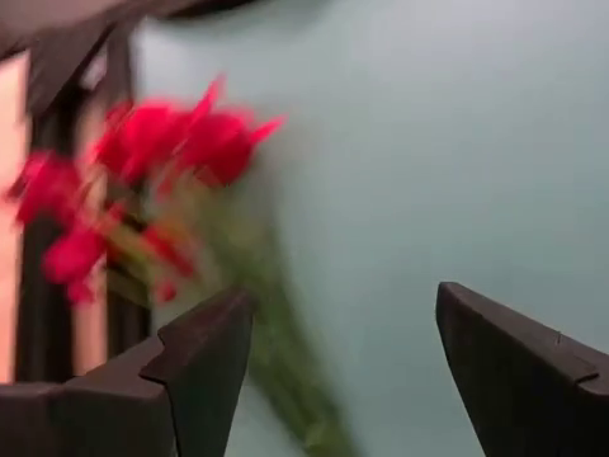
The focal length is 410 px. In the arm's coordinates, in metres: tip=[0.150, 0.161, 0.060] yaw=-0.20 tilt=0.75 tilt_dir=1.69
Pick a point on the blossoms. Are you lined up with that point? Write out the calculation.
Blossoms: at (145, 160)
Where the gripper would land if it went straight down: (385, 333)
Offset right in the image ≈ -0.099 m
Offset up in the image ≈ 0.077 m
Image right, in the arm's axes = (cos(yaw), sin(yaw)) = (cos(-0.20), sin(-0.20)) = (0.980, -0.199)
Image up, in the arm's axes = (-sin(yaw), cos(yaw)) = (0.199, 0.980)
Move = offset right × image right + offset up × image up = -0.099 × (0.980, -0.199) + 0.077 × (0.199, 0.980) = (-0.082, 0.095) m
Target = tip + move = (0.150, 0.161) + (-0.082, 0.095) = (0.068, 0.256) m
Distance to move = √((-0.082)² + 0.095²) = 0.125 m
Lined up (within 0.02 m)? 0.125 ≥ 0.02, so no
